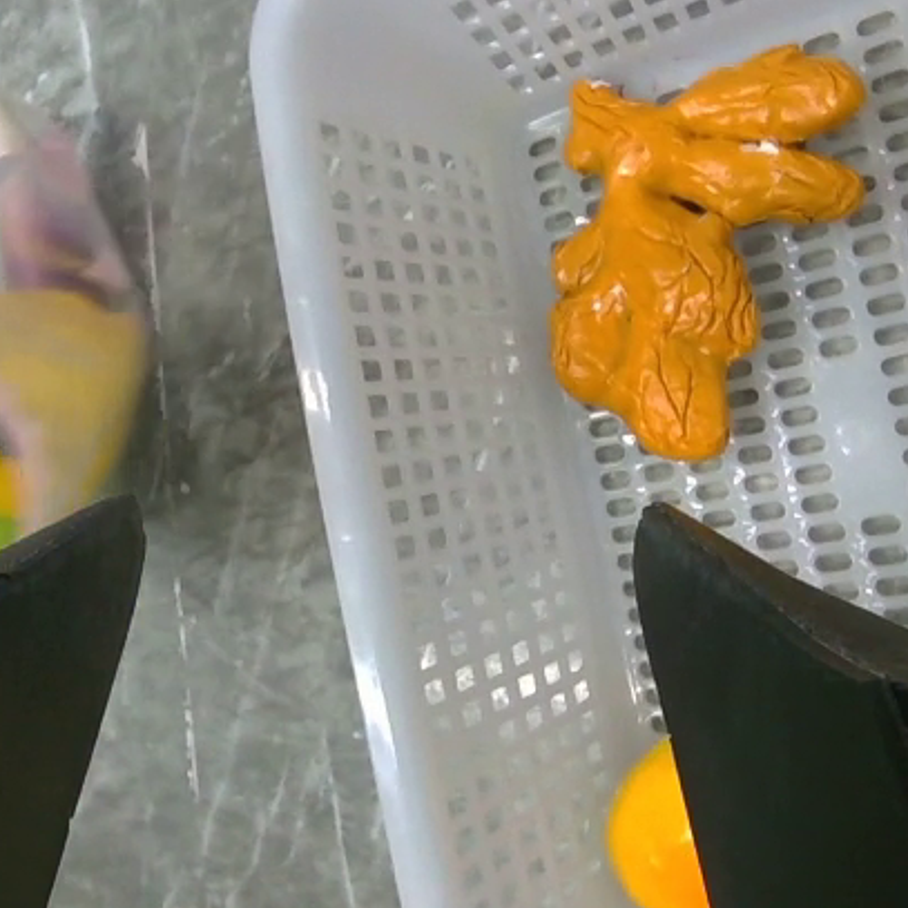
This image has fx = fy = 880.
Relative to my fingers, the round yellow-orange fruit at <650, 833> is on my right.
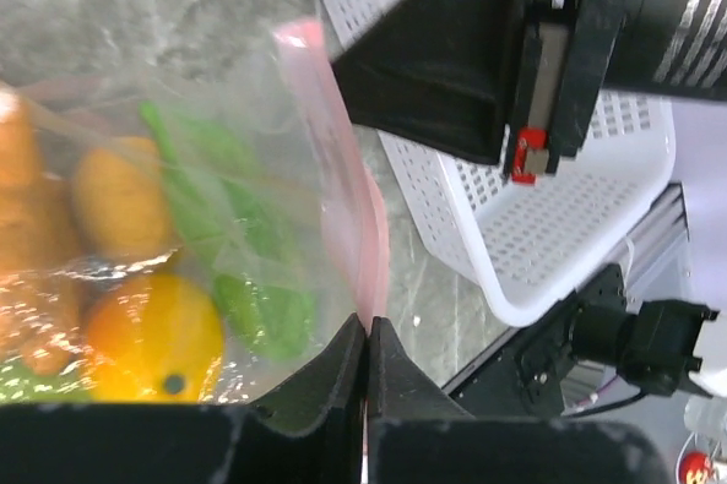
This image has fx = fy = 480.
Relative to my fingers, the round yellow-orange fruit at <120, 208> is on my left.
